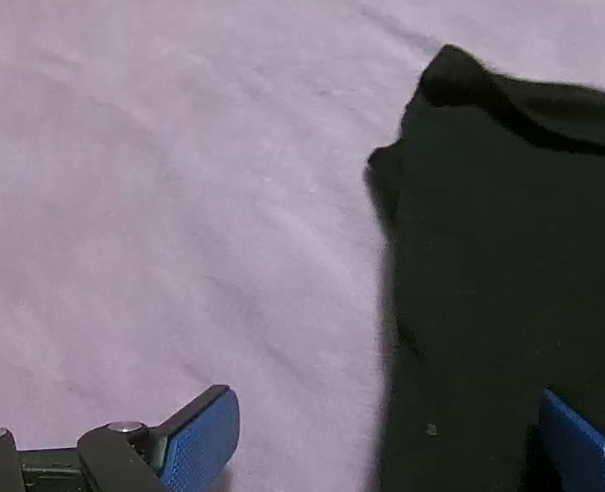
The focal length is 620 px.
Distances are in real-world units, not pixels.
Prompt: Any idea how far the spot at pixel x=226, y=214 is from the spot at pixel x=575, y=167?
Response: 5.6 in

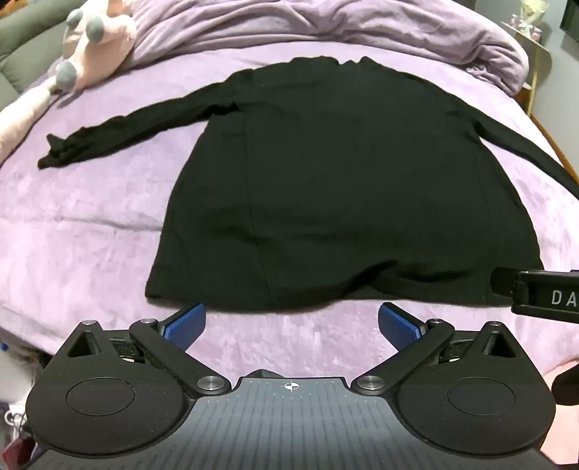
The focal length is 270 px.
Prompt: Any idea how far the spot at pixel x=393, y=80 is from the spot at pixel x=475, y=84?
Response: 12.3 in

